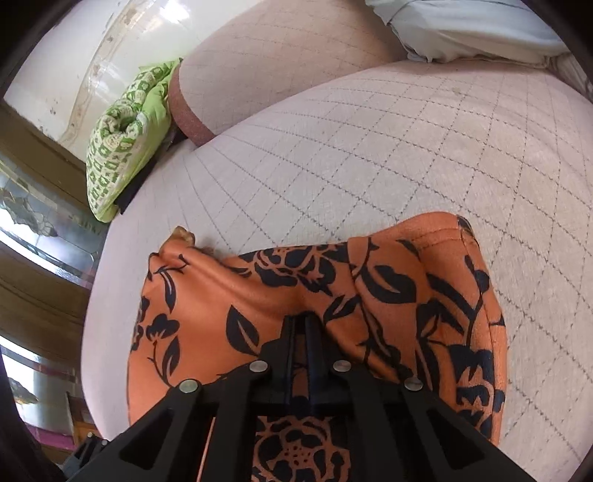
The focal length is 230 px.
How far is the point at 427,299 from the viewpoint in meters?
0.087

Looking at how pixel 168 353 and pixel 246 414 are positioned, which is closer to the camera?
pixel 246 414

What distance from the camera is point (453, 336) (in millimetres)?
78

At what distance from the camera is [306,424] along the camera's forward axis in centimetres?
7.8

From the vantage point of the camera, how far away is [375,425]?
0.046 metres

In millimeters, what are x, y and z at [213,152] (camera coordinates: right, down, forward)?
(-153, -192, 349)

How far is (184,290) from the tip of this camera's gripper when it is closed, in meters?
0.077

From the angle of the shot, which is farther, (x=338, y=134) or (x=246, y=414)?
(x=338, y=134)

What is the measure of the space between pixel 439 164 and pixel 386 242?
0.282 ft

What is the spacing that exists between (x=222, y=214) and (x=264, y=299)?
15.4cm

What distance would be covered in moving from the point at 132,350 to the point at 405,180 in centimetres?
22.8

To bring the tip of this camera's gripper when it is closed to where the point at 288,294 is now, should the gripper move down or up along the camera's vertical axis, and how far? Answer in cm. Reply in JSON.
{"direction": "up", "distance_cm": 2.0}

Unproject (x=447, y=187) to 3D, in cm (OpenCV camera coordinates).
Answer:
(9.5, -4.7, 11.9)

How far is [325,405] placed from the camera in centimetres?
5.9

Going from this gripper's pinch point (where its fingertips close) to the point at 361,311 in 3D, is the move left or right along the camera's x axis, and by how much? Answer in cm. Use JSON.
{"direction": "right", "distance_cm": 2.5}

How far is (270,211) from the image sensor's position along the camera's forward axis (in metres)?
0.192

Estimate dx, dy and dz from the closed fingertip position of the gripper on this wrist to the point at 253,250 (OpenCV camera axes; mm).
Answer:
(-39, -45, 53)

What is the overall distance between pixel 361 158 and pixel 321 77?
26.2 cm

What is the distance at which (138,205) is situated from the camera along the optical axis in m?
0.467

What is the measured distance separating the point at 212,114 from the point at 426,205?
45.5 centimetres

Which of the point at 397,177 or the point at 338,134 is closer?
the point at 397,177

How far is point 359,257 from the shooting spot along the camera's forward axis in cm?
10.4

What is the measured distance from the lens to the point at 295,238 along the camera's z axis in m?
0.165

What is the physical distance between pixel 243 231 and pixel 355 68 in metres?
0.329

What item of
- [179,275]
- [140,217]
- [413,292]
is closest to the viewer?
[413,292]

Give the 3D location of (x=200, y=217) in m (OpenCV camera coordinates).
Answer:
(-0.122, -0.054, 0.258)

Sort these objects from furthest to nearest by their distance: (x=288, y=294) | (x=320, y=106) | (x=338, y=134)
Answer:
(x=320, y=106) > (x=338, y=134) > (x=288, y=294)
